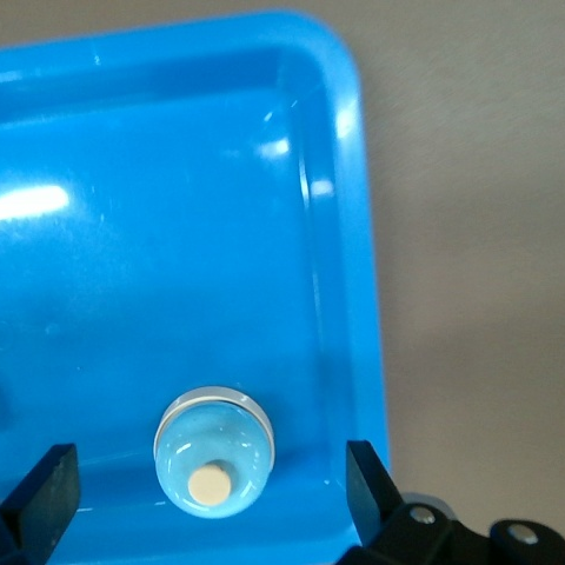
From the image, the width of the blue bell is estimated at 6cm.
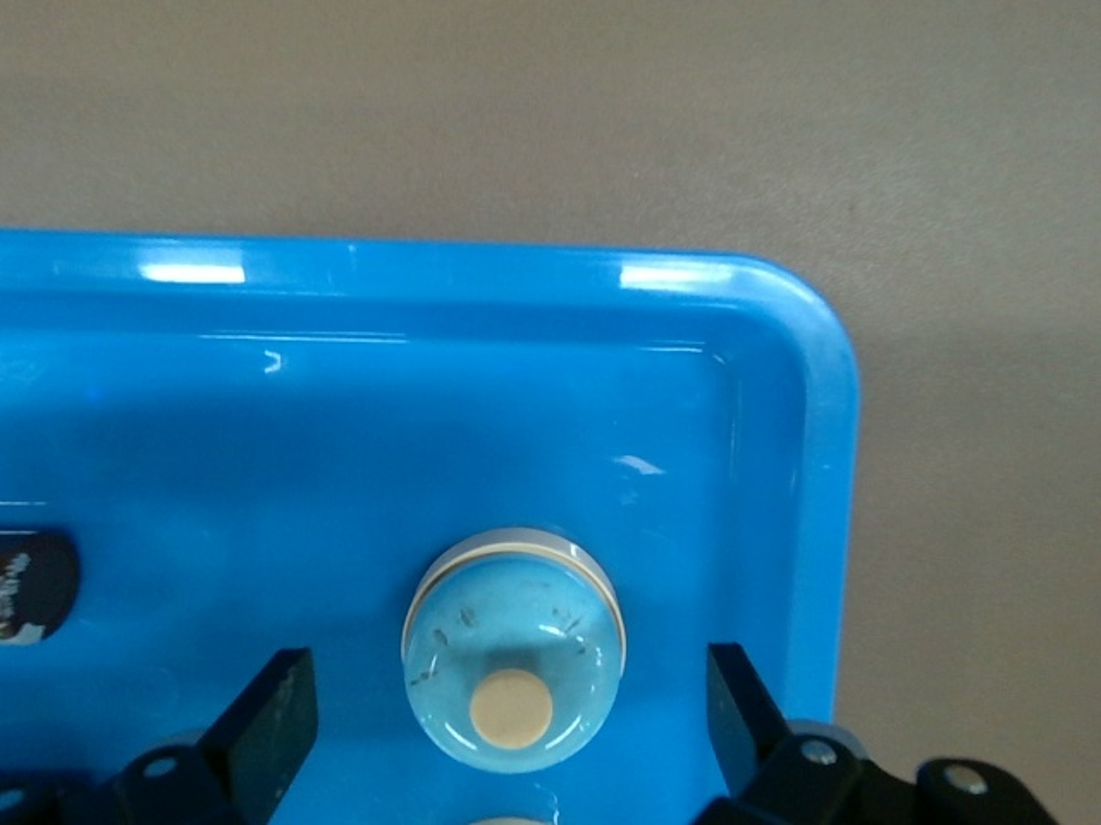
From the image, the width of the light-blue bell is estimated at 6cm.
